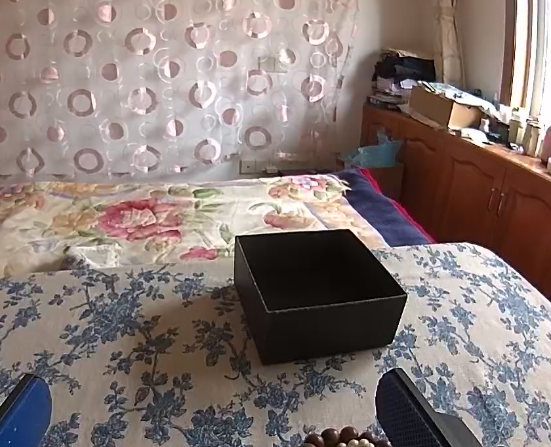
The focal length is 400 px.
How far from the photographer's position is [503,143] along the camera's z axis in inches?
66.01

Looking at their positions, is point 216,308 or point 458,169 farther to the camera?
point 458,169

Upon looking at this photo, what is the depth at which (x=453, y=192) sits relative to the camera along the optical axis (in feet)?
5.675

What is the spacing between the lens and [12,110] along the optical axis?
5.717 feet

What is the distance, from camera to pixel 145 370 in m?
0.301

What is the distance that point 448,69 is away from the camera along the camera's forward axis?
6.611 feet

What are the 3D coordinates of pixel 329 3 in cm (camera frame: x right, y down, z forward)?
(34.4, -124.6, 204.1)

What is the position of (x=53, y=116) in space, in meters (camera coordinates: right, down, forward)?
(-1.138, -0.590, 1.840)

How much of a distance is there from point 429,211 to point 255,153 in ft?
3.306

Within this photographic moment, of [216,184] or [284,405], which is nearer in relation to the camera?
[284,405]

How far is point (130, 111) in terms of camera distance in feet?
6.480

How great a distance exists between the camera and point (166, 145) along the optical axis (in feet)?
6.941

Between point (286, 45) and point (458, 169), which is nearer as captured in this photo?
point (458, 169)

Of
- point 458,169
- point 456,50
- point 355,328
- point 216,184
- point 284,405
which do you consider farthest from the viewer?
point 456,50

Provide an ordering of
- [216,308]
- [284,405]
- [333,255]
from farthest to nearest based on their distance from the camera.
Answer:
[333,255]
[216,308]
[284,405]

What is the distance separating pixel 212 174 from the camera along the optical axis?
2270 mm

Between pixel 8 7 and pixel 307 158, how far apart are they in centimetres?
187.7

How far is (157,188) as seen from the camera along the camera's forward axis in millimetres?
1404

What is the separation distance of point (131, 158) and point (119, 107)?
0.290 m

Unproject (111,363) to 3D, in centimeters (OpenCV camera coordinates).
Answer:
(-13.5, 11.7, 30.3)

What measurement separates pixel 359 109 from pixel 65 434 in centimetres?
243.2

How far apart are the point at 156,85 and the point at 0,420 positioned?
6.954ft

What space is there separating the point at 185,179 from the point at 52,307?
75.46 inches
